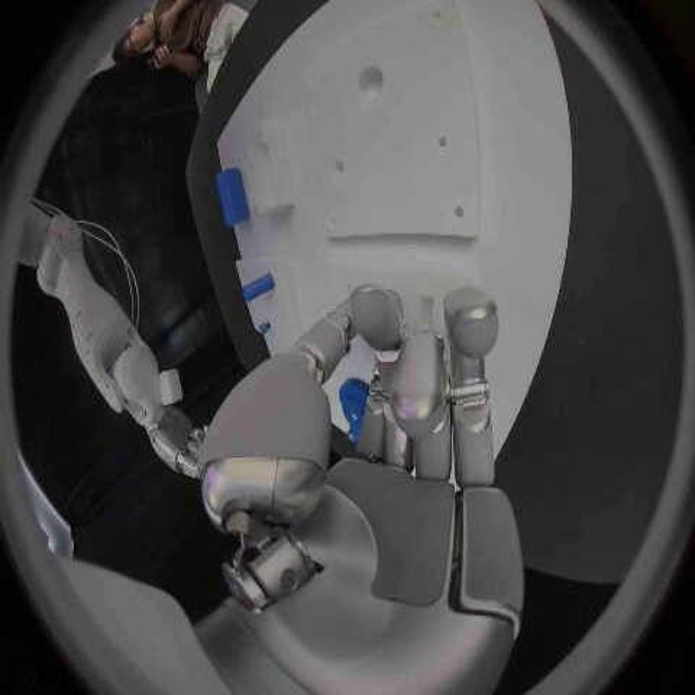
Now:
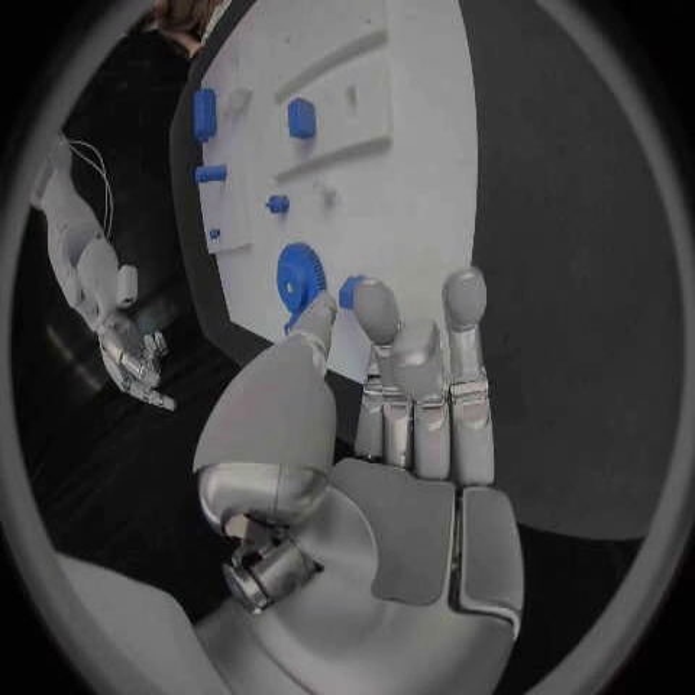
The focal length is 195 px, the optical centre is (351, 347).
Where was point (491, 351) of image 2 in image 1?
[505, 481]
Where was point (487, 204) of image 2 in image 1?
[523, 413]
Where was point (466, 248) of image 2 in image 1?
[500, 437]
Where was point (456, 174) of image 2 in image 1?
[506, 397]
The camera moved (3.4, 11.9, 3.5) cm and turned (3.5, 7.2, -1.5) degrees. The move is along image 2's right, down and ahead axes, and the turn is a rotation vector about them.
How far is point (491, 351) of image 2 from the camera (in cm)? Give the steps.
Match in image 1: (505, 481)
Lens distortion: too large to triangulate
Depth by eye: about 11.8 cm
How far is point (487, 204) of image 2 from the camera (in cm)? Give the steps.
Match in image 1: (523, 413)
Lens distortion: too large to triangulate
Depth by eye: about 8.8 cm
